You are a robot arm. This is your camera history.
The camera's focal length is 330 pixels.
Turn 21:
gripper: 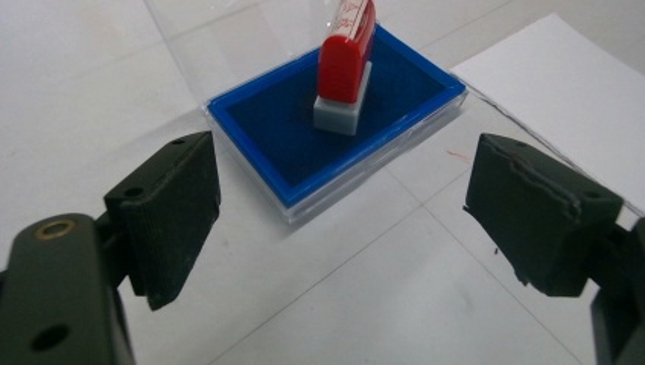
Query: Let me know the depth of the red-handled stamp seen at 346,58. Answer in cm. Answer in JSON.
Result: {"answer_cm": 14.6}
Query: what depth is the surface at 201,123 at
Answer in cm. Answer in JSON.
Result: {"answer_cm": 20.0}
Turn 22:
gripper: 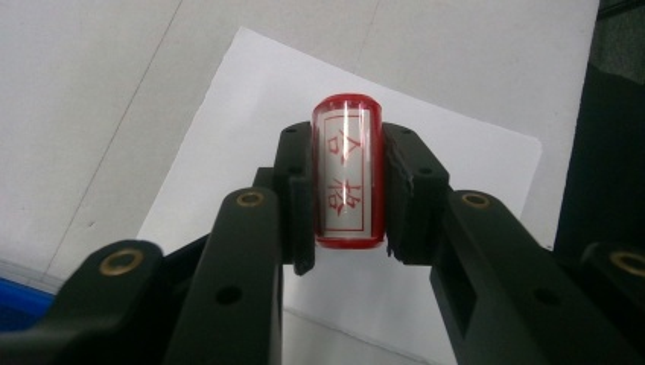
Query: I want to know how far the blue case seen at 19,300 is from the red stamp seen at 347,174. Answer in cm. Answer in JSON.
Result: {"answer_cm": 12.5}
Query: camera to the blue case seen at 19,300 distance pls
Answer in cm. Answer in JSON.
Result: {"answer_cm": 11.7}
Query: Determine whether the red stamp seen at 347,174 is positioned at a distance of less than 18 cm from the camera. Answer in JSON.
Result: {"answer": true}
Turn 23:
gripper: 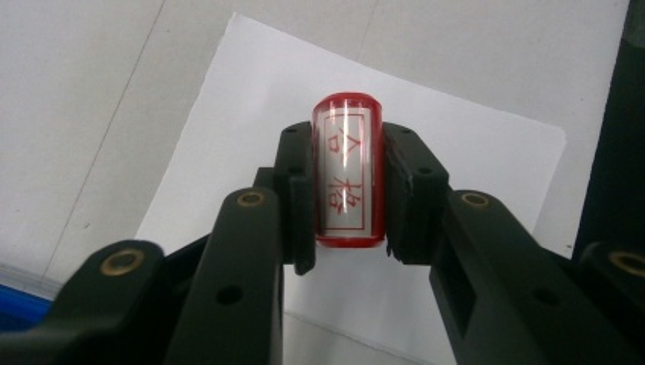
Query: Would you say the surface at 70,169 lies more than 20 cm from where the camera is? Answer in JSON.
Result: {"answer": false}
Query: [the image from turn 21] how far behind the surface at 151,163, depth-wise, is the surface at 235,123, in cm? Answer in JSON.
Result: {"answer_cm": 10.1}
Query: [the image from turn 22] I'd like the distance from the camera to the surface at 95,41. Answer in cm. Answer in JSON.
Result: {"answer_cm": 15.3}
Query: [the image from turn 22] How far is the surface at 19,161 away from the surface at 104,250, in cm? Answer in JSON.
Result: {"answer_cm": 11.9}
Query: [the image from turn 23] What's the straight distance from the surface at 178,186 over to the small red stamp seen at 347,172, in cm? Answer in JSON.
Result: {"answer_cm": 7.4}
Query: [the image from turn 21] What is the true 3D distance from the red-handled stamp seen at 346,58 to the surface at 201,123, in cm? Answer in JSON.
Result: {"answer_cm": 10.1}
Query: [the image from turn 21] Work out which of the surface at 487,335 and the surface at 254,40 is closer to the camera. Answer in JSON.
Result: {"answer": "surface at 487,335"}
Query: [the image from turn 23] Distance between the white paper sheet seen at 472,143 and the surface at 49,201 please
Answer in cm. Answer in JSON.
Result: {"answer_cm": 17.7}
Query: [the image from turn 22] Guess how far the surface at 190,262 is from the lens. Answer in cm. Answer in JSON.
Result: {"answer_cm": 7.5}
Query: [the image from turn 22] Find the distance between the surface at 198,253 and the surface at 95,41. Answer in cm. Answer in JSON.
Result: {"answer_cm": 13.6}
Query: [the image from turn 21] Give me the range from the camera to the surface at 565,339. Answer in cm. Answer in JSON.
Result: {"answer_cm": 14.1}
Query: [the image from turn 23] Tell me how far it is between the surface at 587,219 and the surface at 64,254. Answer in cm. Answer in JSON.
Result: {"answer_cm": 21.3}
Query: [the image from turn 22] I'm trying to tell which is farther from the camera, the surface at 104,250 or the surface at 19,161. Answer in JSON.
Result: {"answer": "surface at 19,161"}
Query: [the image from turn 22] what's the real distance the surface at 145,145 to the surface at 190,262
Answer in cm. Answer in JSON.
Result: {"answer_cm": 9.1}
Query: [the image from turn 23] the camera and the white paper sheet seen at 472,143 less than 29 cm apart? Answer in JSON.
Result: {"answer": true}
